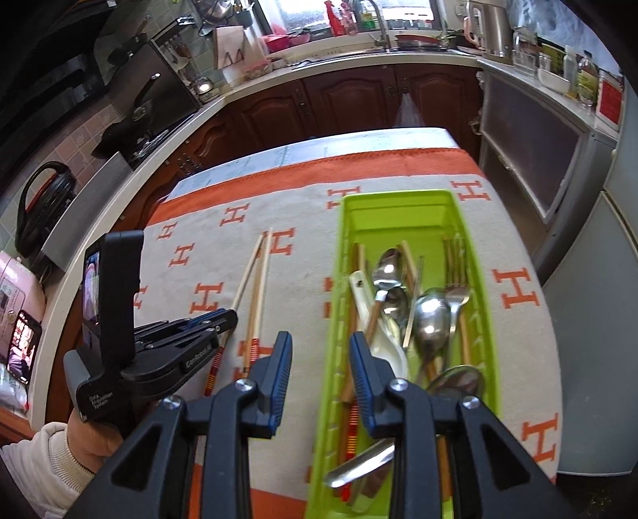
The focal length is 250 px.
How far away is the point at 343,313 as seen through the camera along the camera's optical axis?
18.8cm

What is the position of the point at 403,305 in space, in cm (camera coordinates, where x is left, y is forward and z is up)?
(-7.0, 19.6, -2.5)

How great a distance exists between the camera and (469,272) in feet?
0.585

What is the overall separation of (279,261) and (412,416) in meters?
0.238

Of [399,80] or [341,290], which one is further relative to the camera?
[399,80]

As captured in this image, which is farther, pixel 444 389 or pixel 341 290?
pixel 341 290

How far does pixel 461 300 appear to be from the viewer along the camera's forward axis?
0.177 metres

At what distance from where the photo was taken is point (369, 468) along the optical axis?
0.378 feet

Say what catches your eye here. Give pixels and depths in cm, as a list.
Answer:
- green utensil tray [398, 208]: 24.2 cm
- white ladle spoon [382, 343]: 18.0 cm

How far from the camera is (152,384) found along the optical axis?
10.8cm

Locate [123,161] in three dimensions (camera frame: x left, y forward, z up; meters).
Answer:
(0.554, 0.465, 0.322)

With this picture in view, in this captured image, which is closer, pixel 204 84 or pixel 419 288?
pixel 419 288

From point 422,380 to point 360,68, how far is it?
39.70 inches

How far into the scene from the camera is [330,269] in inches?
10.08

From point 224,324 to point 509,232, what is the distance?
0.328 meters

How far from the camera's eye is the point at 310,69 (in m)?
0.693

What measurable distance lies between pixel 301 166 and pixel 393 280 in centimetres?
28.1

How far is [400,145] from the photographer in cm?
37.2
